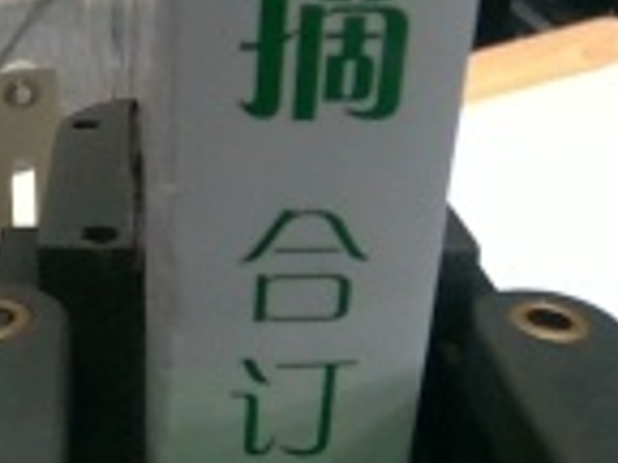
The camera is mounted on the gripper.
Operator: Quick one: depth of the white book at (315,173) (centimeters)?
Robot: 6.6 centimeters
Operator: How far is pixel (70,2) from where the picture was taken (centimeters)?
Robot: 174.2 centimeters
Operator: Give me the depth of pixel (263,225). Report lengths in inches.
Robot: 2.6 inches
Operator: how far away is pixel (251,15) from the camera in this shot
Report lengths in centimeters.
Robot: 6.0 centimeters
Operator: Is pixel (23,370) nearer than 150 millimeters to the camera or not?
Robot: yes
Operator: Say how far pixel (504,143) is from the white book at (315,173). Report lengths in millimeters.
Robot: 453 millimeters
